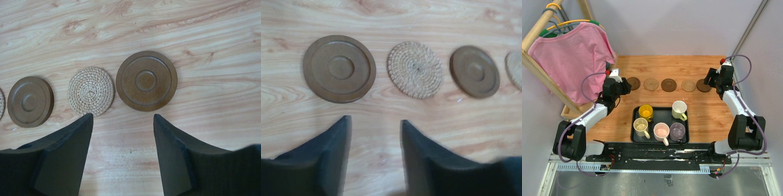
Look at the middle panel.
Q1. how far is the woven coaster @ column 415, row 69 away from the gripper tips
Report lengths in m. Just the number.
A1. 0.212

